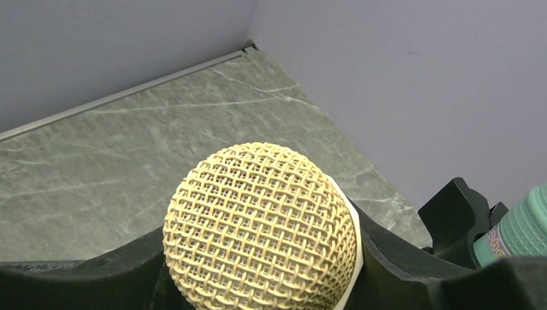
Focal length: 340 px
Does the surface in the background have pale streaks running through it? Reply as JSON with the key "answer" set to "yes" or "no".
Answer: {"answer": "yes"}
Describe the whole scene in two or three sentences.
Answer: A rounded, cream-yellow object with a woven texture and a white edge fills the lower middle of the view, with black gripper parts around it. Behind it is a grey-green surface with pale veins, bordered by plain greyish walls. Part of a green, textured object shows at the right edge.
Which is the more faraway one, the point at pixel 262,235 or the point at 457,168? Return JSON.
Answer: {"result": "point at 457,168"}
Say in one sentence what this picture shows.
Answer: A pale yellow object with a woven, basket-like surface sits between black gripper parts above a grey-green marbled surface.
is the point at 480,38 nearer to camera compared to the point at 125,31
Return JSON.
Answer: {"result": true}
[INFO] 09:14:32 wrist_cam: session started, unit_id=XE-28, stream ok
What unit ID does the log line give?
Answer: XE-28
